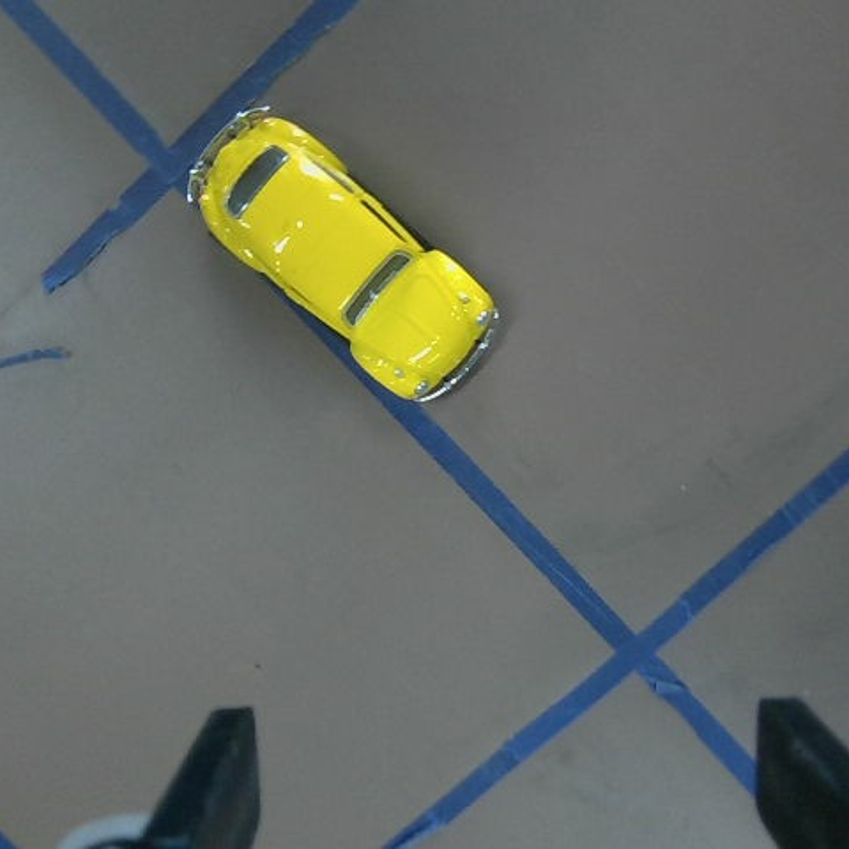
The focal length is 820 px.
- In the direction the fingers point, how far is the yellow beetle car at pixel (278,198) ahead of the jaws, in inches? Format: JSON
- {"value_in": 4.3}
